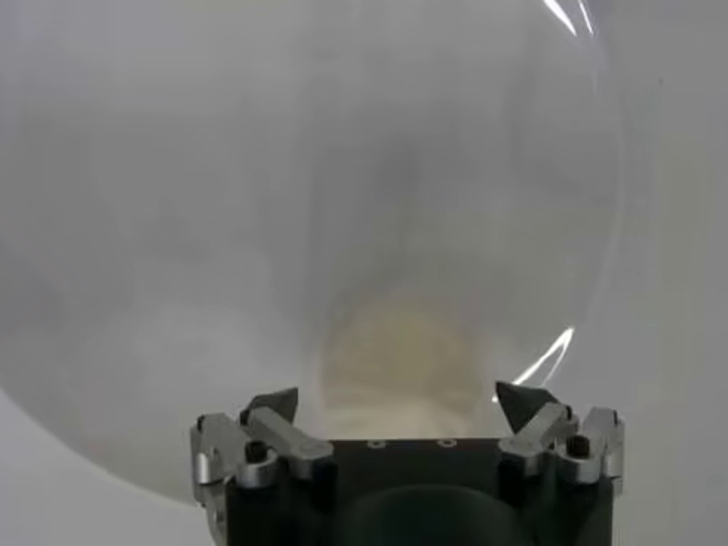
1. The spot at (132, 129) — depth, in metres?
0.22 metres
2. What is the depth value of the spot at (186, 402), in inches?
9 inches
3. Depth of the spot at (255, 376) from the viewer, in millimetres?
239 millimetres
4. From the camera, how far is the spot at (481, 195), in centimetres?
25 centimetres
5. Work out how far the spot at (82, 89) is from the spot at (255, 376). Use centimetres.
15 centimetres
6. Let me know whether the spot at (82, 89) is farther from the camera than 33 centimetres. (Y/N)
N
